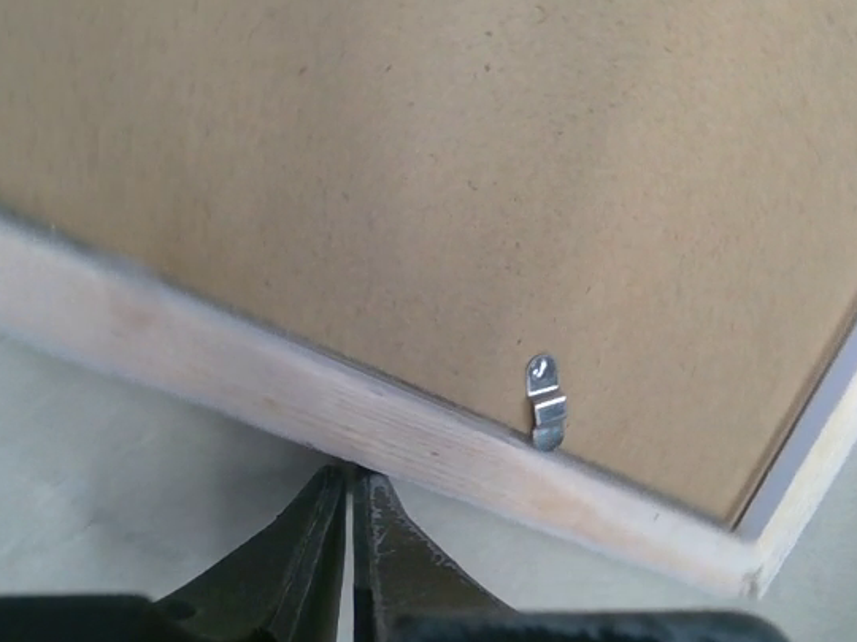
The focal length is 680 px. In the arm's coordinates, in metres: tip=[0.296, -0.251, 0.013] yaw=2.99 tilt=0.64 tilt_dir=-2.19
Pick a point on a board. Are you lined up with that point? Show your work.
Board: pixel (467, 171)
Where the gripper would land if it went straight down: (344, 468)
Offset right in the image ≈ 0.027 m
Offset up in the image ≈ 0.064 m
Image right, in the arm's axes = (cos(yaw), sin(yaw)) = (cos(2.99), sin(2.99)) = (-0.989, 0.151)
Image up, in the arm's axes = (-sin(yaw), cos(yaw)) = (-0.151, -0.989)
Move = offset right × image right + offset up × image up = 0.027 × (-0.989, 0.151) + 0.064 × (-0.151, -0.989) = (-0.036, -0.059) m
Goal = tip + move = (0.296, -0.251) + (-0.036, -0.059) = (0.260, -0.310) m
Distance to move = √((-0.036)² + (-0.059)²) = 0.069 m
Lined up (within 0.02 m)? 0.069 ≥ 0.02, so no
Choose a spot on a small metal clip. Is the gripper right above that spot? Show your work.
Small metal clip: pixel (541, 370)
Where the gripper would land if it went straight down: (344, 468)
Offset right in the image ≈ 0.050 m
Offset up in the image ≈ 0.018 m
Image right, in the arm's axes = (cos(yaw), sin(yaw)) = (cos(2.99), sin(2.99)) = (-0.989, 0.151)
Image up, in the arm's axes = (-sin(yaw), cos(yaw)) = (-0.151, -0.989)
Move = offset right × image right + offset up × image up = 0.050 × (-0.989, 0.151) + 0.018 × (-0.151, -0.989) = (-0.052, -0.010) m
Goal = tip + move = (0.296, -0.251) + (-0.052, -0.010) = (0.244, -0.261) m
Distance to move = √((-0.052)² + (-0.010)²) = 0.053 m
Lined up (within 0.02 m)? 0.053 ≥ 0.02, so no
